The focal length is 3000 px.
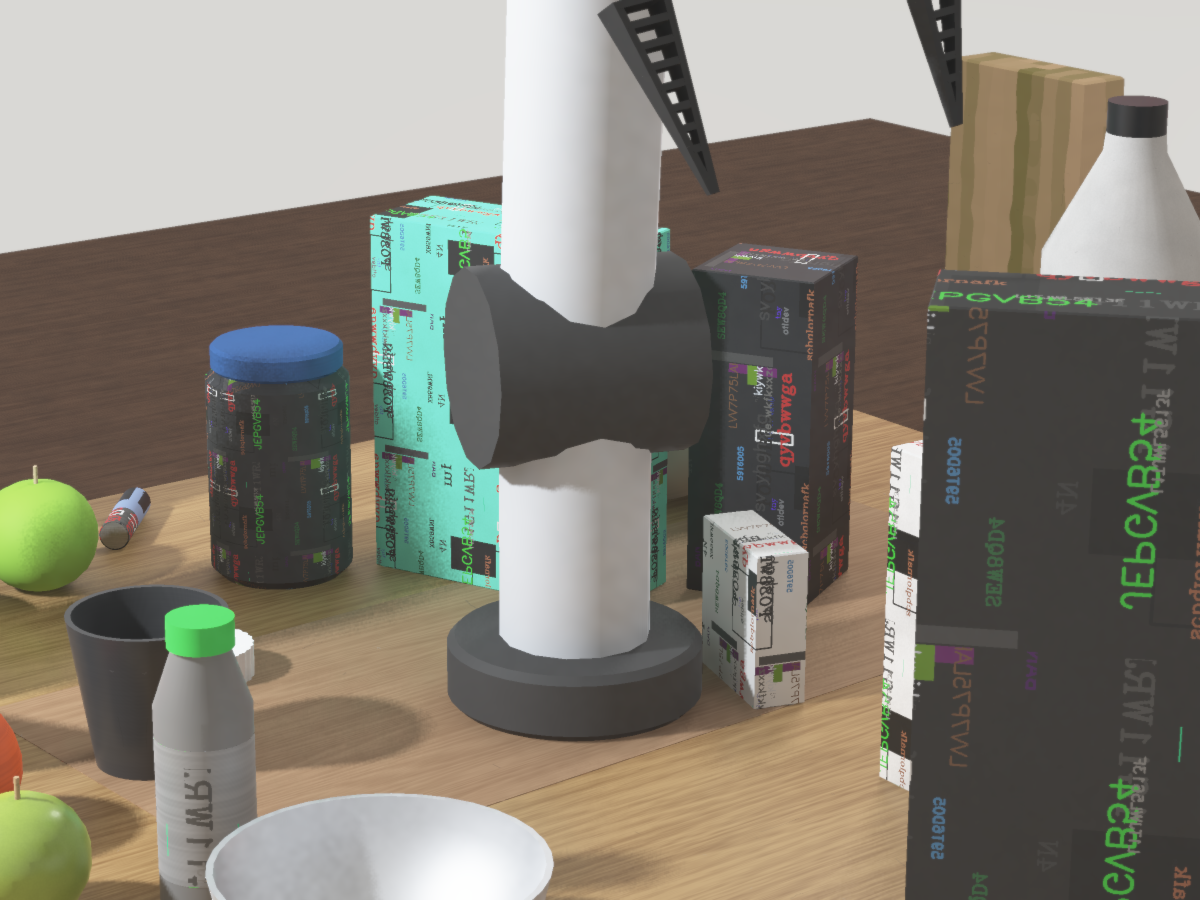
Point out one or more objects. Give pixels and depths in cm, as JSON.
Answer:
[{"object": "bottle", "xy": [200, 747], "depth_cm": 129.1}, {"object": "box", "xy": [754, 608], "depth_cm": 153.3}]

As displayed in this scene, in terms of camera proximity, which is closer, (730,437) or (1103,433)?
(1103,433)

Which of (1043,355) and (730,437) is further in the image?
(730,437)

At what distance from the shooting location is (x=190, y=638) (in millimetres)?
1283

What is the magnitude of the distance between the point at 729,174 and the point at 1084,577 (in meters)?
6.12

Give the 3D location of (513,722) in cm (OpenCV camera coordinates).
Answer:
(-4.4, 13.7, 150.8)

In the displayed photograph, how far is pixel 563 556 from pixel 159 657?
0.21 m

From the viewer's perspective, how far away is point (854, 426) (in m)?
2.03

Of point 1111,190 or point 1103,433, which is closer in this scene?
point 1103,433

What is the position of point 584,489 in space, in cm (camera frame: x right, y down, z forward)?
(-0.8, 2.0, 149.3)

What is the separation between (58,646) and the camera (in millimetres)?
1630

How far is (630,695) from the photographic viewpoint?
150.2 cm

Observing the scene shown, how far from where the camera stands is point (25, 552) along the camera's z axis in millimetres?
1680

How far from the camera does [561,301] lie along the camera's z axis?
4.793 ft

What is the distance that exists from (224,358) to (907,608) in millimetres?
459

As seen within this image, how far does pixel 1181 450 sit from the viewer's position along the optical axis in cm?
113.5

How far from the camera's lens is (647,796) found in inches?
56.83

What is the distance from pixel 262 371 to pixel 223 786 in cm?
42.3
